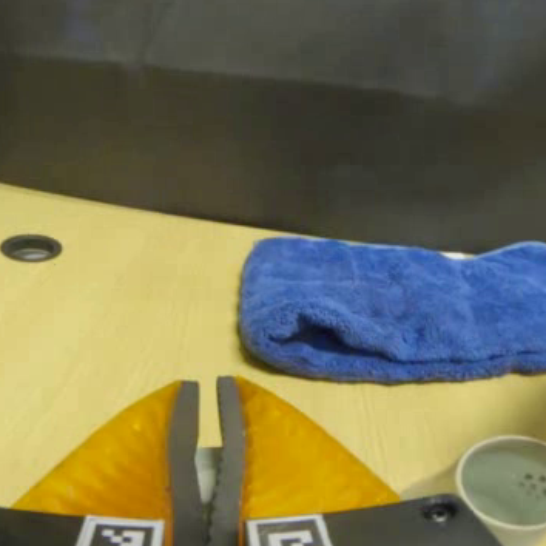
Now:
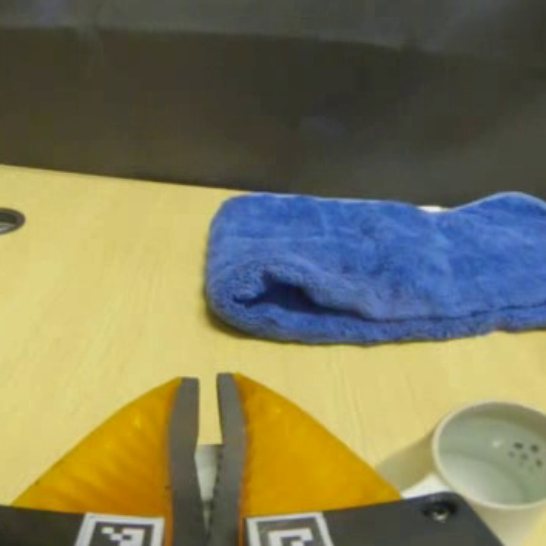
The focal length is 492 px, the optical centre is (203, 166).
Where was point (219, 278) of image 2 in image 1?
[256, 318]
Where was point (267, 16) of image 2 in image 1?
[309, 60]
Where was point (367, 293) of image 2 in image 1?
[395, 337]
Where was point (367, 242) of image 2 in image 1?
[395, 288]
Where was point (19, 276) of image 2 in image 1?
[56, 304]
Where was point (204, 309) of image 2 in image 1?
[238, 345]
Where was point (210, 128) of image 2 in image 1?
[246, 167]
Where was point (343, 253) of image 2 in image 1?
[372, 298]
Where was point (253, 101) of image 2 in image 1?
[290, 142]
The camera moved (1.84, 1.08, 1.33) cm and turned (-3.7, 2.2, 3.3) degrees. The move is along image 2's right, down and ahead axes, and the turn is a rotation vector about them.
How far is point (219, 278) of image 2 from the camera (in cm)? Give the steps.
In image 1: (256, 318)
Lens distortion: too large to triangulate
Estimated depth ≈ 31.7 cm
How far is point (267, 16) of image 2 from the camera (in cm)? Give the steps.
In image 1: (309, 60)
Lens distortion: too large to triangulate
Estimated depth ≈ 48.1 cm
